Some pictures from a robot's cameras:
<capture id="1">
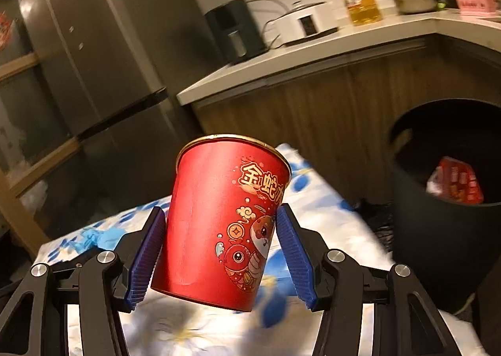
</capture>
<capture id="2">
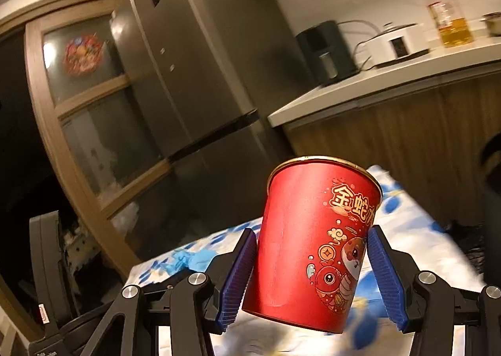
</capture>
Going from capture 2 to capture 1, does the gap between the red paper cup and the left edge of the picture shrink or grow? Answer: shrink
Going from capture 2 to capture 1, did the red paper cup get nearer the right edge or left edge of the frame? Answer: left edge
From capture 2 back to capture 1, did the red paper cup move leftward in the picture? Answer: yes
